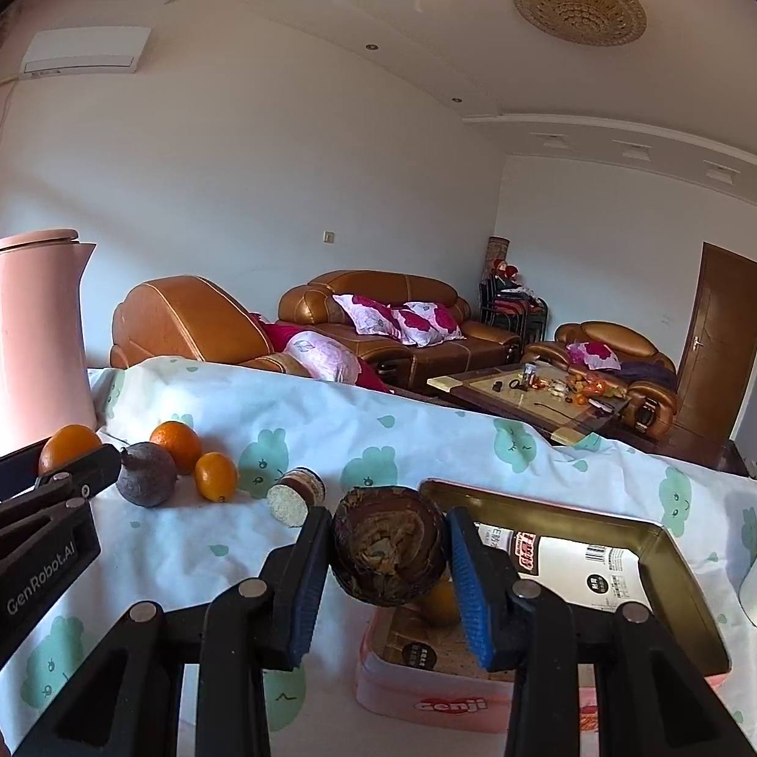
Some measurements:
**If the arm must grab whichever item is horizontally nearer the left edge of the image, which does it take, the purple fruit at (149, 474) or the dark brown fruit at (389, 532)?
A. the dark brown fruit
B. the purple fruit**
B.

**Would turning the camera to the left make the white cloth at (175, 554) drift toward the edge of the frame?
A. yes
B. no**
B.

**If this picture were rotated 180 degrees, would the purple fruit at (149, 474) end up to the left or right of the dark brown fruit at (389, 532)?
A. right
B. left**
A.

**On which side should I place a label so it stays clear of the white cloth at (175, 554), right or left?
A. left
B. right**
B.

